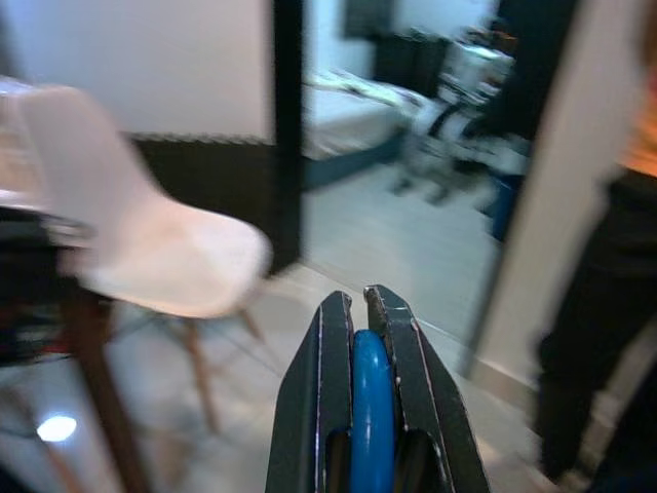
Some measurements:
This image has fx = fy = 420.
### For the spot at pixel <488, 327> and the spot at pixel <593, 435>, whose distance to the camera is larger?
My answer is the spot at pixel <488, 327>.

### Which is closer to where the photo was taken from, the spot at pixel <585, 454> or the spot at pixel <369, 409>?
The spot at pixel <369, 409>, I think.

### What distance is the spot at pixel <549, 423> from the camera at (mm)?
Somewhere near 857 mm.

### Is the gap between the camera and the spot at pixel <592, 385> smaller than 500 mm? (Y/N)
N

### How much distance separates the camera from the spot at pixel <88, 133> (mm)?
Approximately 1004 mm.

